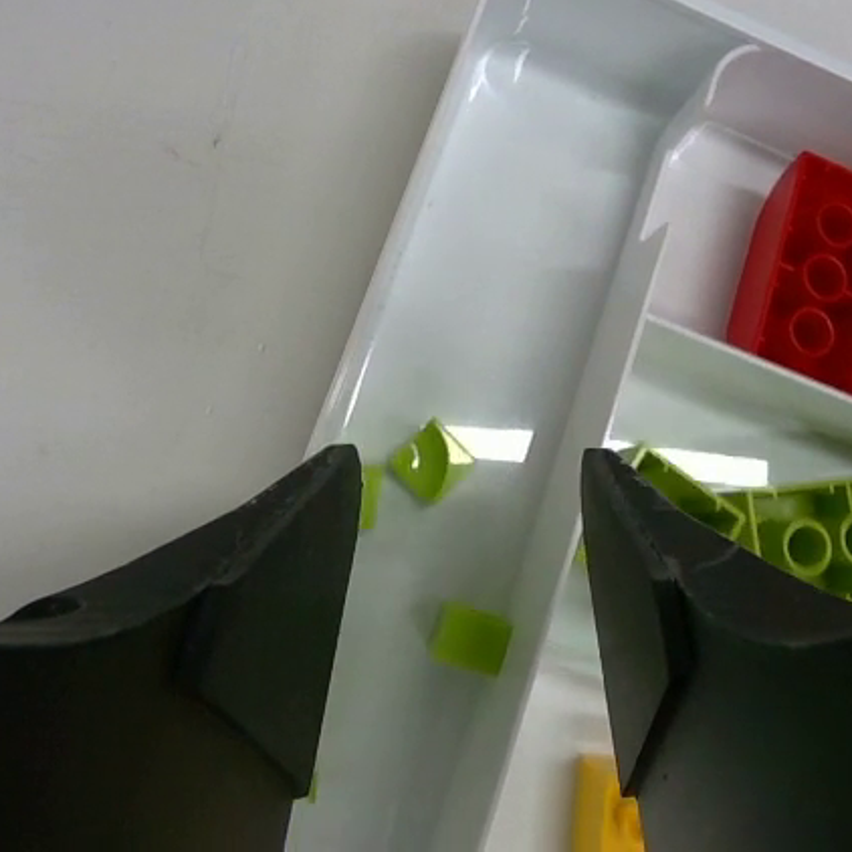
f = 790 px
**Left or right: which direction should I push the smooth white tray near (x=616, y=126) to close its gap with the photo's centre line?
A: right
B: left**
B

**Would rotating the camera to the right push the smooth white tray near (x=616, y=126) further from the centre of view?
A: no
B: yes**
A

